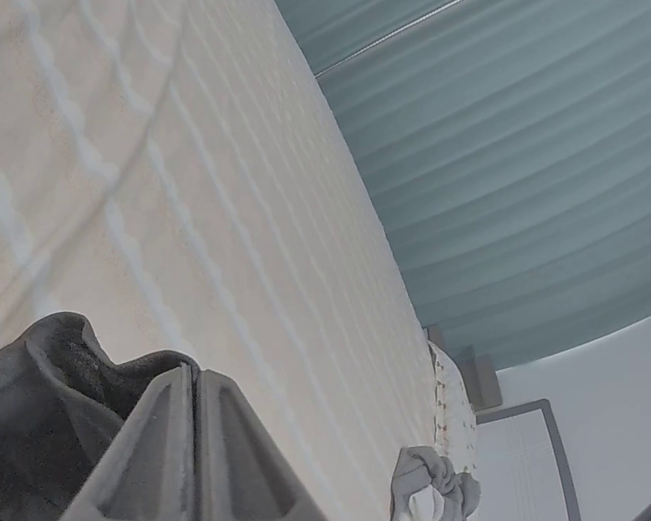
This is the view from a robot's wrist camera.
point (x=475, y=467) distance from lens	138.5 centimetres
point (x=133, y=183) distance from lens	23.5 centimetres
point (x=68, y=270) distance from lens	17.0 centimetres
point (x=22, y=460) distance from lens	11.7 centimetres
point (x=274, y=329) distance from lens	38.5 centimetres
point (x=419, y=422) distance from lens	102.1 centimetres
